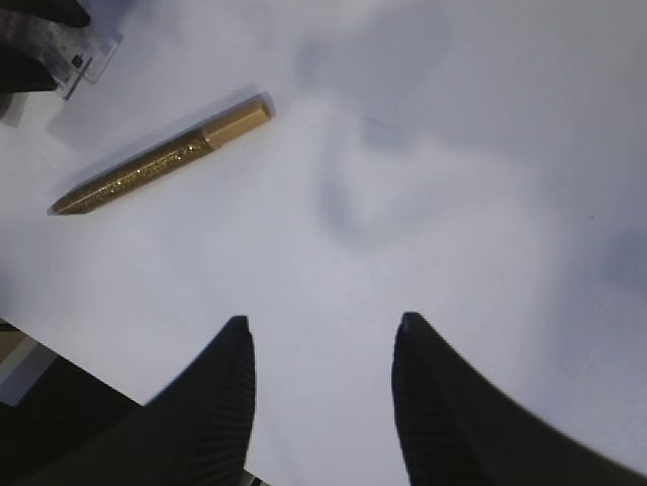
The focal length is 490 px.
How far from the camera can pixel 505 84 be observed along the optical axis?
224 mm

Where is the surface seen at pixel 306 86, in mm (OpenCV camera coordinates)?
(-9, -66, 240)

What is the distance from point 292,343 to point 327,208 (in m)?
0.077

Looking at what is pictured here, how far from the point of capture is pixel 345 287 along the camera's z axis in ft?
0.843

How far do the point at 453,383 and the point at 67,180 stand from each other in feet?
0.834

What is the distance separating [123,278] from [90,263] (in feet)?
0.070

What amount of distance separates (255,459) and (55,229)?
0.173 metres

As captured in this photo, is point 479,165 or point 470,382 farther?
point 479,165

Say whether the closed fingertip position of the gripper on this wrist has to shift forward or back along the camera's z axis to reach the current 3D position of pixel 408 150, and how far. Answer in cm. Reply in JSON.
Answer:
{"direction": "forward", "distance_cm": 11.6}

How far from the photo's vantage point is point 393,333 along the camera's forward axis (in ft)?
0.845

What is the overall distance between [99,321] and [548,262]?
0.245m

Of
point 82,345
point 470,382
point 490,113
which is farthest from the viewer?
point 82,345

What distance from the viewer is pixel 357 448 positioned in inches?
10.81

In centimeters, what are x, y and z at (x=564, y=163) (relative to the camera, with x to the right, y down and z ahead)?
(10.8, -2.7, 22.7)

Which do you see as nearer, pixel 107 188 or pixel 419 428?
pixel 419 428

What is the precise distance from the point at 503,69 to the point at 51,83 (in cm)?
21.7

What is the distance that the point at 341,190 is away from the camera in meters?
0.247

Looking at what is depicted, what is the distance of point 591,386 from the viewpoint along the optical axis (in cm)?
24.5

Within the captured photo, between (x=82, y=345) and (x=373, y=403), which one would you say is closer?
(x=373, y=403)

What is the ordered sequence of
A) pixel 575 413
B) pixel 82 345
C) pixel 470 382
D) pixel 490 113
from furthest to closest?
pixel 82 345 → pixel 575 413 → pixel 490 113 → pixel 470 382

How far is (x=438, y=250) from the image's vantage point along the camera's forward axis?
24.5 centimetres

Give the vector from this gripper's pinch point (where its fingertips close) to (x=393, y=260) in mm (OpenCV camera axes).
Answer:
(35, -7, 129)

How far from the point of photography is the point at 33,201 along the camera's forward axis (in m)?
0.280

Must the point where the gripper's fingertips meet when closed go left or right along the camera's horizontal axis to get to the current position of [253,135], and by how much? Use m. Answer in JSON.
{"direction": "left", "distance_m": 0.035}

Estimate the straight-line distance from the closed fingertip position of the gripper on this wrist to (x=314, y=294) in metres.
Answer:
0.140

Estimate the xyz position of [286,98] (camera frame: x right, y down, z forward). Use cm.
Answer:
(-1.9, -6.1, 24.2)

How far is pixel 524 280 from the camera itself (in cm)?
24.1
